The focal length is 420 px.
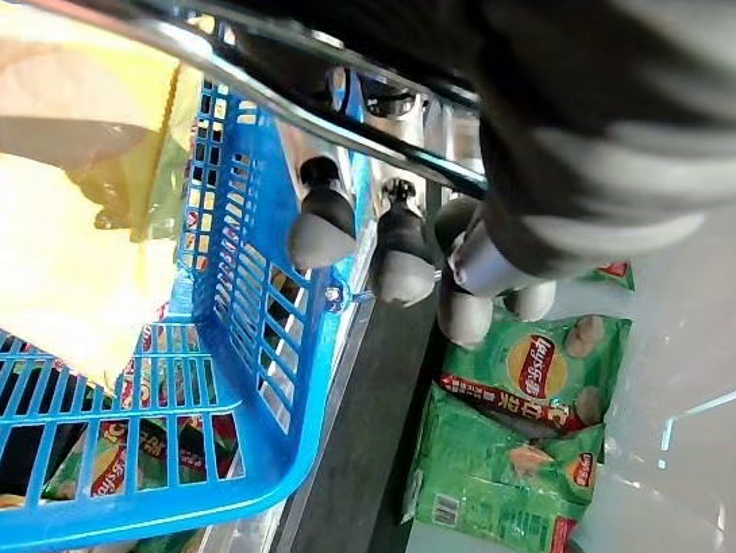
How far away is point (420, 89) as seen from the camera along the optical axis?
7.7 centimetres

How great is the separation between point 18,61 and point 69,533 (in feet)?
0.623

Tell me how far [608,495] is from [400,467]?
209 millimetres

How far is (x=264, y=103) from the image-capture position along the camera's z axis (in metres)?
0.085

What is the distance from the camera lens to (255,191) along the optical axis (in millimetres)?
294

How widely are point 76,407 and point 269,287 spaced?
0.122m

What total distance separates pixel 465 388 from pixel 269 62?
0.417 meters

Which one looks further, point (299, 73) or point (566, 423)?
point (566, 423)

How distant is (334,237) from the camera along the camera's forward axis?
118 mm

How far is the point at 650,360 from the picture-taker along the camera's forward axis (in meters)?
0.408

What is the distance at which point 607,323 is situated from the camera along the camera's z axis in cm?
42.4

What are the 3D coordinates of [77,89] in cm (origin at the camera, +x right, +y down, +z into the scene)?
(-11.7, -7.5, 18.6)

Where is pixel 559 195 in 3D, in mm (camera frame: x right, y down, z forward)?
(29, -12, 64)

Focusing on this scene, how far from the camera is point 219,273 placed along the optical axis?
35.3cm

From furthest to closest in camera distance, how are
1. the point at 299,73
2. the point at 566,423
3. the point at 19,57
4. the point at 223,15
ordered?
the point at 566,423 > the point at 19,57 > the point at 299,73 > the point at 223,15

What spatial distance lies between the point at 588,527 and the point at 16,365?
1.602 feet

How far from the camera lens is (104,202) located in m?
0.200

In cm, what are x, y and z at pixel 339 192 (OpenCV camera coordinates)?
(-0.8, -2.5, 12.8)

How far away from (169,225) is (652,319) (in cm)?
44.3

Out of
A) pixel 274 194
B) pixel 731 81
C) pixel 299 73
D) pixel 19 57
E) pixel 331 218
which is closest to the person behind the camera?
pixel 731 81

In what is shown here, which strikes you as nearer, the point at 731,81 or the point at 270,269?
the point at 731,81

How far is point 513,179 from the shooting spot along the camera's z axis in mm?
68
